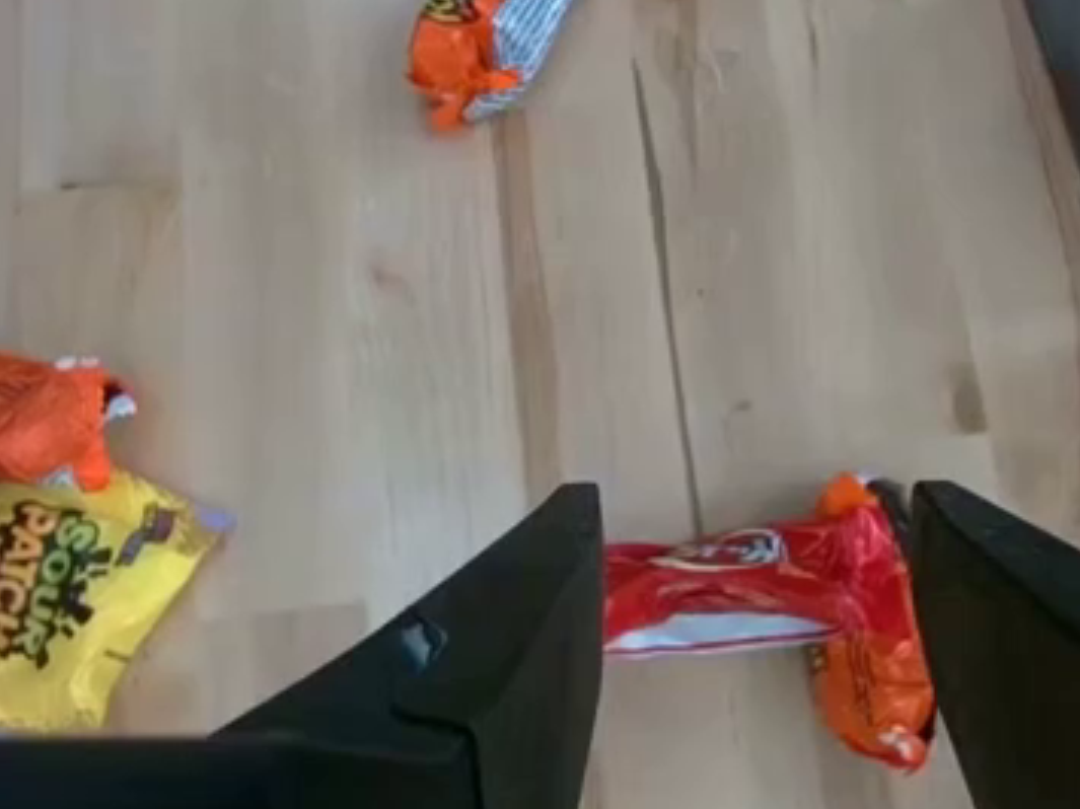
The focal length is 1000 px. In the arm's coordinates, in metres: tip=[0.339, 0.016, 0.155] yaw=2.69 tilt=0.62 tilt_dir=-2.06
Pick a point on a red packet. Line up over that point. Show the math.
Red packet: pixel (746, 588)
Spot straight below the gripper: (712, 587)
Offset right in the picture ≈ 0.009 m
Offset up in the picture ≈ 0.000 m
Picture right, in the arm's axes = (cos(yaw), sin(yaw)) = (cos(2.69), sin(2.69)) = (-0.900, 0.436)
Picture up, in the arm's axes = (-sin(yaw), cos(yaw)) = (-0.436, -0.900)
Move = offset right * picture right + offset up * picture up = 0.009 * (-0.900, 0.436) + 0.000 * (-0.436, -0.900) = (-0.008, 0.004) m
Goal = tip + move = (0.339, 0.016) + (-0.008, 0.004) = (0.331, 0.020) m
Distance to move = sqrt((-0.008)^2 + 0.004^2) = 0.009 m
Already lined up (within 0.02 m)? 0.009 < 0.02, so yes
